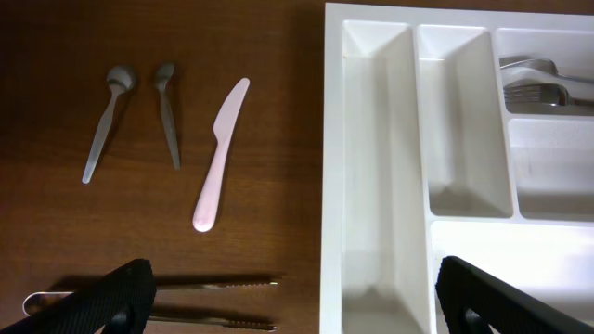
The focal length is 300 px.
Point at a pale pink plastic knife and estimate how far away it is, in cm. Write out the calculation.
Position in the image: (205, 213)
Endpoints: (199, 231), (236, 83)
Span in the image = sqrt((236 - 199)**2 + (231 - 83)**2) = 153 px
Real span ~ 16.5 cm
Distance = focal length * real span / span in the image = 300 * 16.5 / 153 = 32.4 cm
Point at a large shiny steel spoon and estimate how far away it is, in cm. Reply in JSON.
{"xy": [121, 75], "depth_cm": 33.1}
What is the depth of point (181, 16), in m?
0.361
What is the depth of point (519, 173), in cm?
32.4
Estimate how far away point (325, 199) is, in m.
0.263
